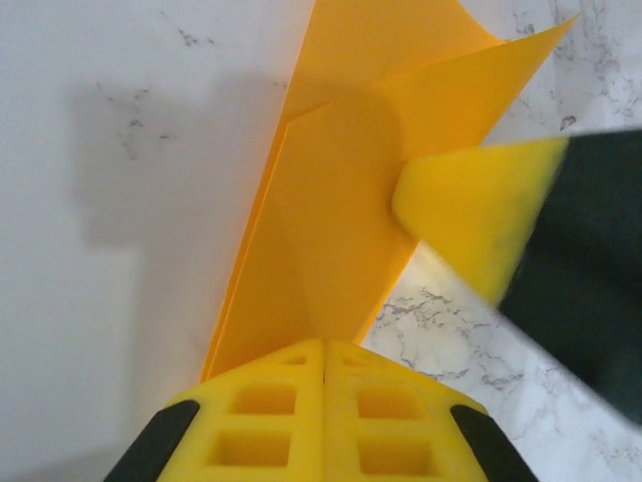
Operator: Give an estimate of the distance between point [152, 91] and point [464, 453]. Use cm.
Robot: Roughly 7.6 centimetres in a straight line.
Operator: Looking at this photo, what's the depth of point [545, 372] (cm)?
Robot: 16.6 centimetres from the camera.
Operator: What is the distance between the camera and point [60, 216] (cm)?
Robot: Approximately 6.3 centimetres.
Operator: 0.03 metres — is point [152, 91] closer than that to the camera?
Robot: nope
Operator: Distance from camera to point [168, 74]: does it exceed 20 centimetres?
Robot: nope
